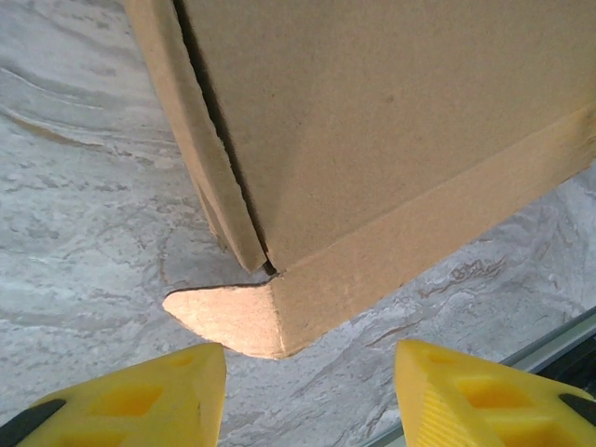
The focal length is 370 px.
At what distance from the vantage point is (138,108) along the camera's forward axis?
0.369ft

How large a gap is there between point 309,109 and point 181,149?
0.152 feet

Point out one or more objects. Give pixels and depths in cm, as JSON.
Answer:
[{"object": "box", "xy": [391, 139], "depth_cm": 11.2}]

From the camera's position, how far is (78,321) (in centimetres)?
11.8

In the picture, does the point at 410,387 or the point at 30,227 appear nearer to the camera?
the point at 410,387

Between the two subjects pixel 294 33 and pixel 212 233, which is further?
pixel 212 233

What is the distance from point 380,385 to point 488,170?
0.421 ft

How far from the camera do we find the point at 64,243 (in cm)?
11.1

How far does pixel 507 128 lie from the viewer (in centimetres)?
13.9

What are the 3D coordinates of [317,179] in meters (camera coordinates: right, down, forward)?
(0.004, -0.013, 0.104)

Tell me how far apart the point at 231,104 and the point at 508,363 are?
0.286 metres

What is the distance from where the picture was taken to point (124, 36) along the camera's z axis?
10.6 cm

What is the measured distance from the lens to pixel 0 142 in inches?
3.87

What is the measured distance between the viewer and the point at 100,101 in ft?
0.351

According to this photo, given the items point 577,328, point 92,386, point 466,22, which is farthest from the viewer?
point 577,328

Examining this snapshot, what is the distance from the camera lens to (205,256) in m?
0.134

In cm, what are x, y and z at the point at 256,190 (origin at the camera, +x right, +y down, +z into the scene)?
(-1.2, -0.9, 9.6)

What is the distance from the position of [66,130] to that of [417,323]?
18.6 cm
